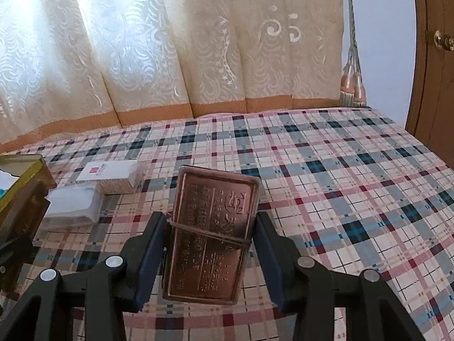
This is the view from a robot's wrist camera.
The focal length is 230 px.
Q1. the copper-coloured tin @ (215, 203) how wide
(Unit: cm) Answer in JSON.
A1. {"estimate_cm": 4.0}

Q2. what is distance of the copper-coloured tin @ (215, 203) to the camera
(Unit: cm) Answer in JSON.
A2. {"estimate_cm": 11.3}

